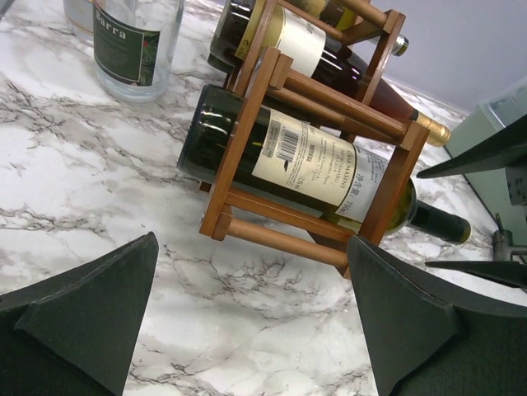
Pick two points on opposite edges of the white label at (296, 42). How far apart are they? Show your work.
Actual size ≈ 4.6 cm
Edges: (280, 34), (320, 54)
Apparent size = √((320 − 280)² + (54 − 34)²) = 45 px
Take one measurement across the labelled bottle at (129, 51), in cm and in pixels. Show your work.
Actual size ≈ 9.0 cm
Edges: (94, 51), (174, 51)
Apparent size = 174 − 94 = 80 px
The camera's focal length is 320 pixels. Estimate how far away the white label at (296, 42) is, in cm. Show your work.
Depth = focal length × actual size ÷ apparent size = 320 × 4.6 ÷ 45 = 32.7 cm
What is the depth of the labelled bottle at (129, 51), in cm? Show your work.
Depth = focal length × actual size ÷ apparent size = 320 × 9.0 ÷ 80 = 36.0 cm
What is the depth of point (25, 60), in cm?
38.9
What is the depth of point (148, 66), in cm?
37.7
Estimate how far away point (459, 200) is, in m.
0.641
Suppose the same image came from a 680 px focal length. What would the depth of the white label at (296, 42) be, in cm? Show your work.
Depth = focal length × actual size ÷ apparent size = 680 × 4.6 ÷ 45 = 69.5 cm
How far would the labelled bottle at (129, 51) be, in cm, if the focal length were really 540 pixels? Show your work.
Depth = focal length × actual size ÷ apparent size = 540 × 9.0 ÷ 80 = 60.8 cm
